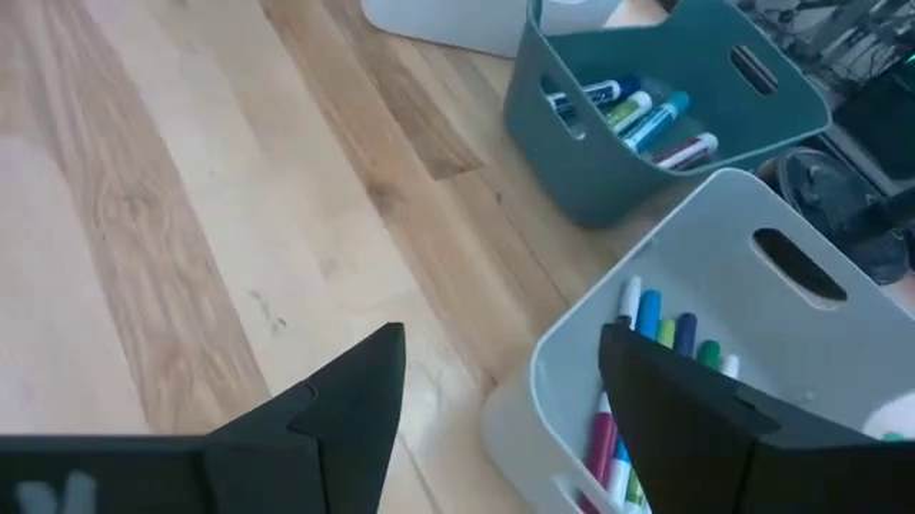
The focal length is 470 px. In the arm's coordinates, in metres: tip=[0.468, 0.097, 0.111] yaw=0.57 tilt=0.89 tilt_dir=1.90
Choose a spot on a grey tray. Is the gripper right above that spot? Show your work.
Grey tray: at (672, 243)
Going straight down, the gripper lands at: (406, 421)
Error right in the picture: about 0.161 m
Error up in the picture: about 0.113 m
Picture right, in the arm's axes = (cos(yaw), sin(yaw)) = (cos(0.57), sin(0.57)) = (0.842, 0.540)
Picture up, in the arm's axes = (-sin(yaw), cos(yaw)) = (-0.540, 0.842)
Move = error right * picture right + error up * picture up = 0.161 * (0.842, 0.540) + 0.113 * (-0.540, 0.842) = (0.075, 0.182) m
New position = tip + move = (0.468, 0.097) + (0.075, 0.182) = (0.543, 0.279) m
Length of the move = sqrt(0.075^2 + 0.182^2) = 0.197 m
Lined up (within 0.02 m)? 0.197 >= 0.02, so no
